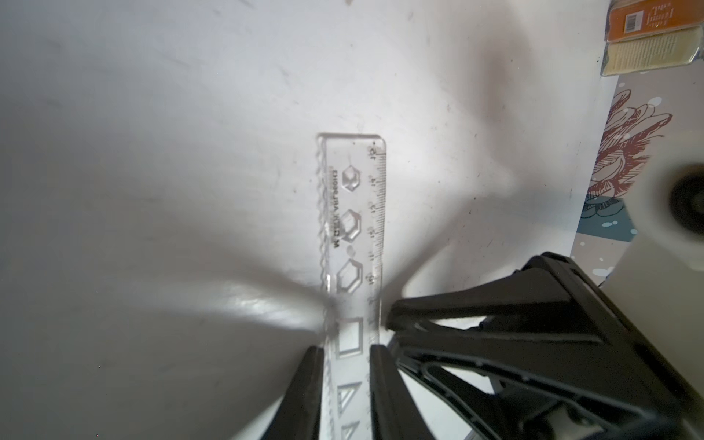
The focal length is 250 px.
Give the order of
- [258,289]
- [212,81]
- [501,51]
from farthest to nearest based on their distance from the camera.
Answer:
[501,51], [258,289], [212,81]

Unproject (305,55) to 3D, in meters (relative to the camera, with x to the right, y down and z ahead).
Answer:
(-0.012, -0.041, 0.068)

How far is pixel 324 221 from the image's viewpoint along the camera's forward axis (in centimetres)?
8.7

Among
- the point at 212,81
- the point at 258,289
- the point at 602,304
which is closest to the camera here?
the point at 212,81

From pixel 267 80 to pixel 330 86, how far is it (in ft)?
0.065

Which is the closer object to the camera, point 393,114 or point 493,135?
point 393,114

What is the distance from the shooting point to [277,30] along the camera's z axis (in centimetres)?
6.2

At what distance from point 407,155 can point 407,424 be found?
85 millimetres

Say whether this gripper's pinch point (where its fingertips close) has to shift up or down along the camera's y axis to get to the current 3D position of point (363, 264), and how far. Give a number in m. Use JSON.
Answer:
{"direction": "up", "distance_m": 0.031}

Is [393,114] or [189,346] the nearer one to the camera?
[189,346]

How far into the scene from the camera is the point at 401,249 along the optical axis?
0.388 feet

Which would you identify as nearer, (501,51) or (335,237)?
(335,237)

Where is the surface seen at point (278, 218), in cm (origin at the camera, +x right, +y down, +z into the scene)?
(-2.1, 0.1, 7.5)

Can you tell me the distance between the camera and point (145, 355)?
0.061 meters

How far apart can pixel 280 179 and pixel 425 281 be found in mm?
103

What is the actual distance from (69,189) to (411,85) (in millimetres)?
102

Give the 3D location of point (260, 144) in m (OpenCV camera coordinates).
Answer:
(-0.023, -0.018, 0.065)

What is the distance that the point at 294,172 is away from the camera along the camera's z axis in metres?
0.074

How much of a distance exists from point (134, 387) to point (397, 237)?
9.8cm

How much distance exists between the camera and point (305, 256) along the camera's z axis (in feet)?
0.280

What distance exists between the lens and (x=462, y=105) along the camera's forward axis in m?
0.125

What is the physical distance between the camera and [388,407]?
6.5 centimetres

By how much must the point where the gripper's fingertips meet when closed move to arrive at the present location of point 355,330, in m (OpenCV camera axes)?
(0.003, -0.004, 0.012)

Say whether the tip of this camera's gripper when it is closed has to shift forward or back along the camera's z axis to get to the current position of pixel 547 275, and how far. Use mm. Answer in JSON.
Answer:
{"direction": "forward", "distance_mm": 24}

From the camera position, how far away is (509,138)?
176 mm

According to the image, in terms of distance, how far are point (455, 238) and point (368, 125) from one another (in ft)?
0.314

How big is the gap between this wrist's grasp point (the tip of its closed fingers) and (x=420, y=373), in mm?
43
